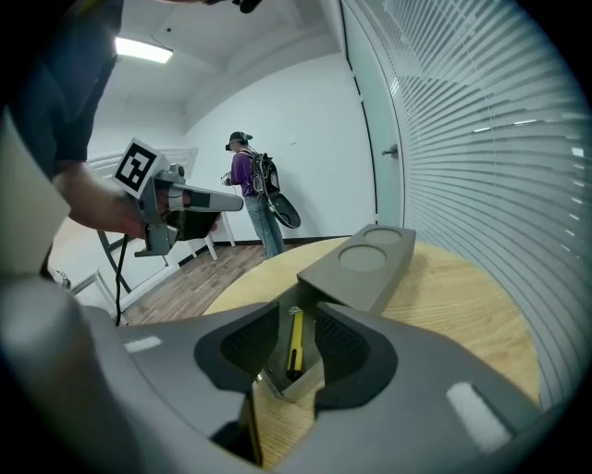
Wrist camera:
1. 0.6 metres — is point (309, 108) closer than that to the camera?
No.
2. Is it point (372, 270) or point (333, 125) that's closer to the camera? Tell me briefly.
Point (372, 270) is closest.
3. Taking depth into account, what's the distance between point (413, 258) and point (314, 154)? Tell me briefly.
Just about 1.68 metres.
